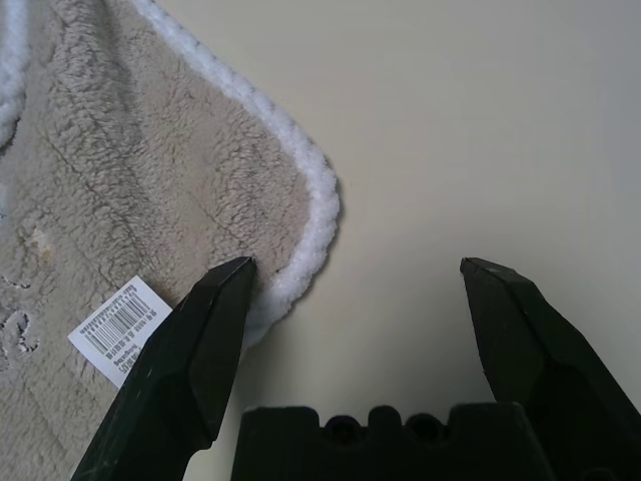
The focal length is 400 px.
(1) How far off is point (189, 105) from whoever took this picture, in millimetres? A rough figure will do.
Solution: 142 mm.
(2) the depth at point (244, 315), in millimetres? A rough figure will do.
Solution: 115 mm.
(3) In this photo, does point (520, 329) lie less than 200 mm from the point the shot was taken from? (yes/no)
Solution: Yes.
